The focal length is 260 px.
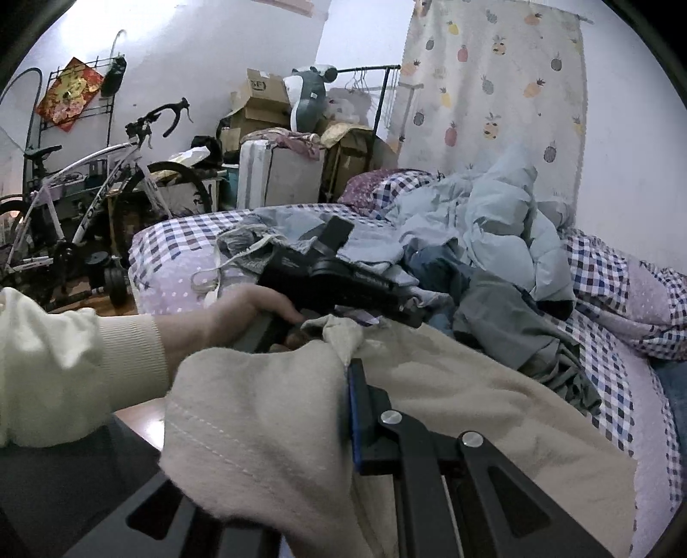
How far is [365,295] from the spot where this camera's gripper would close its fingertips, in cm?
11.9

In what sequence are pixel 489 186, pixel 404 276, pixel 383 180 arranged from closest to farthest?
pixel 404 276, pixel 489 186, pixel 383 180

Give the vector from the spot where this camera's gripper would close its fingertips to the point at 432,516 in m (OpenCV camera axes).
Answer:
(0.020, 0.012, -0.088)

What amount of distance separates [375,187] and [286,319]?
95.5 centimetres

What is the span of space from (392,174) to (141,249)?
1.056 meters

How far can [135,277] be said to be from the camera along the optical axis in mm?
493

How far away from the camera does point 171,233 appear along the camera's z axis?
54.3cm

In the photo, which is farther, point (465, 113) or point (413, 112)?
point (413, 112)

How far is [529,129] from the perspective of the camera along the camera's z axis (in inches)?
34.23

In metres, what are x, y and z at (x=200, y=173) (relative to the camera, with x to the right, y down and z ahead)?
(-0.862, -0.779, 1.350)

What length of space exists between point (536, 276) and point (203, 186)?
1.674 m

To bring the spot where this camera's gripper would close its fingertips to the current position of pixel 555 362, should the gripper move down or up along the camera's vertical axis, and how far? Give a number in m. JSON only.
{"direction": "down", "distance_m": 0.062}

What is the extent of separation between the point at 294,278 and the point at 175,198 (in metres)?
1.455

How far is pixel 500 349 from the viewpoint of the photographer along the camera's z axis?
328 mm

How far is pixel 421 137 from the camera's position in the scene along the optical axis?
4.338 feet

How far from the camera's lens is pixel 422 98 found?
1.219 metres

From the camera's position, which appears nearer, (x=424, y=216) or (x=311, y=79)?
(x=424, y=216)

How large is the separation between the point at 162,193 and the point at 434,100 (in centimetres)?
164.9

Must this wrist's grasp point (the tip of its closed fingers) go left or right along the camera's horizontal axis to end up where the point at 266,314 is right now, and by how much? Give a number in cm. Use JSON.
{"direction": "left", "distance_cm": 6.4}

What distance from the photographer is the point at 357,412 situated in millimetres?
86

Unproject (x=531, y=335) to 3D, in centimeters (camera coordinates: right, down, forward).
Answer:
(32.5, 6.4, 35.5)

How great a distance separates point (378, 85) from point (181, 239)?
159.5cm

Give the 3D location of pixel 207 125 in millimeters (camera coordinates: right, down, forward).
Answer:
(-931, -1224, 1404)

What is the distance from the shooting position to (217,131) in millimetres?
1459

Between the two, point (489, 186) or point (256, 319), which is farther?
point (489, 186)

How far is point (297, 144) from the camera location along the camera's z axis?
1.186 m

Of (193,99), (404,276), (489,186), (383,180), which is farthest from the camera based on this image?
(193,99)
